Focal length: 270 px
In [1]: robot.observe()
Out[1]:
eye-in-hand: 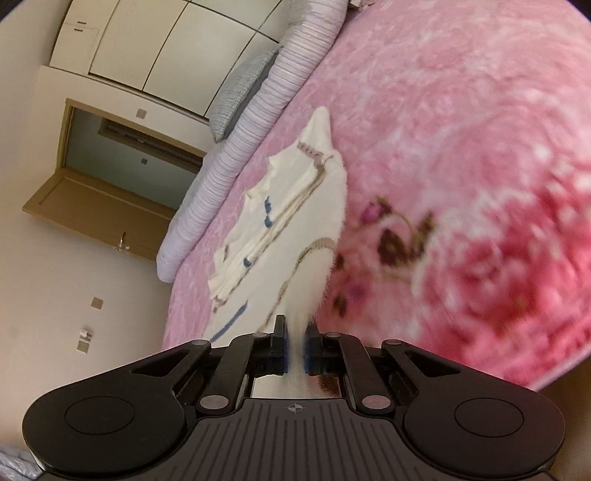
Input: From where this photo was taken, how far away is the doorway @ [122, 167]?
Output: about 3.190 metres
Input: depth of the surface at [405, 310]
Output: about 0.216 metres
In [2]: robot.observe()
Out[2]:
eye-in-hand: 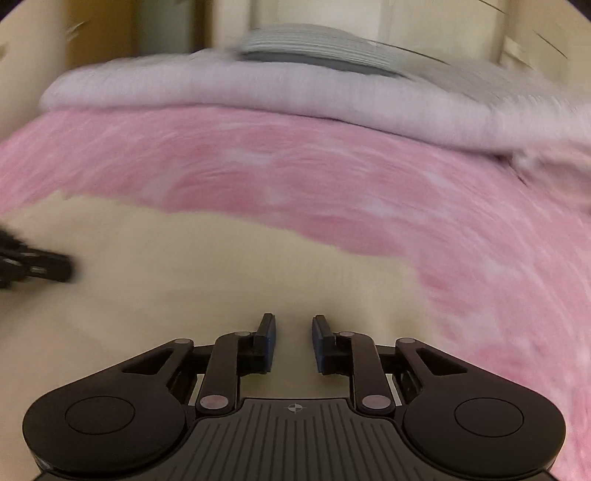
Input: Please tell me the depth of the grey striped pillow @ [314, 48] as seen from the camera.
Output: about 0.484 metres
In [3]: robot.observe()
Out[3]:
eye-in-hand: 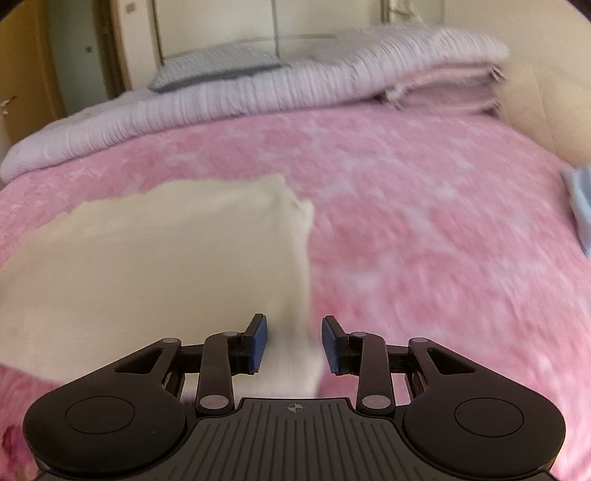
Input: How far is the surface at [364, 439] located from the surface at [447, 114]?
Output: about 0.871 metres
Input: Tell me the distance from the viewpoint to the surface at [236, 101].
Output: about 0.623 metres
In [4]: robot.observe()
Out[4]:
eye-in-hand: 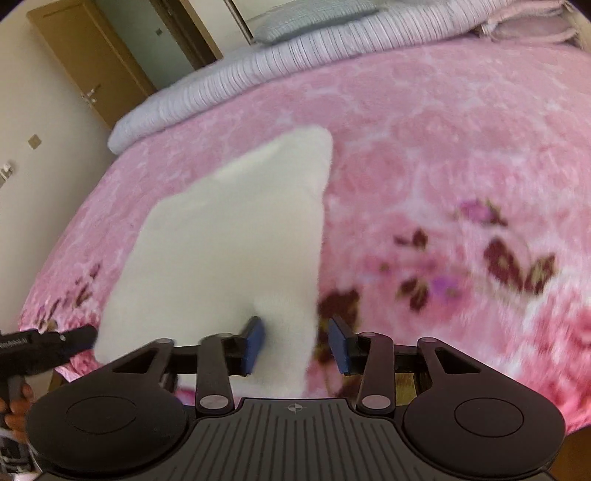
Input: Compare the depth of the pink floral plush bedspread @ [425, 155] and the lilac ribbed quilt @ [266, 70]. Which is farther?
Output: the lilac ribbed quilt
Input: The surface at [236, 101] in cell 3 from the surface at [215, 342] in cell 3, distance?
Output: about 0.697 metres
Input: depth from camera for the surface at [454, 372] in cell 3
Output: about 0.069 metres
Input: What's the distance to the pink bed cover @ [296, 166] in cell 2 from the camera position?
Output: about 0.324 metres
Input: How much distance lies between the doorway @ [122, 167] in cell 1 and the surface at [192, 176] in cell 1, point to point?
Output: about 1.071 metres
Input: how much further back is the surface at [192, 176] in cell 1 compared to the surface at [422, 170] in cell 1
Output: about 3.300 metres
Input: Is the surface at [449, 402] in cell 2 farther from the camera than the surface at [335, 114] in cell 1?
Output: no
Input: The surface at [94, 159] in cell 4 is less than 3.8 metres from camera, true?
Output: yes
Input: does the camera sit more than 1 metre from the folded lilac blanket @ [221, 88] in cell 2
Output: no
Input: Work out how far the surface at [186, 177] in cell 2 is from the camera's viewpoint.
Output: about 0.291 metres
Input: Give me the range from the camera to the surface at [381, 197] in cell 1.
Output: about 0.290 metres
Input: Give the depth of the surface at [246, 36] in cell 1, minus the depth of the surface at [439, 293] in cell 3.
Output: 1.410 metres
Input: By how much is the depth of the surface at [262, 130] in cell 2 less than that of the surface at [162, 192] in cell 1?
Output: 3.187 metres
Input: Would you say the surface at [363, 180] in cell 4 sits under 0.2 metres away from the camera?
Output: no
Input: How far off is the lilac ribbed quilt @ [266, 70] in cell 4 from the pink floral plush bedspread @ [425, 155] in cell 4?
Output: about 0.644 metres
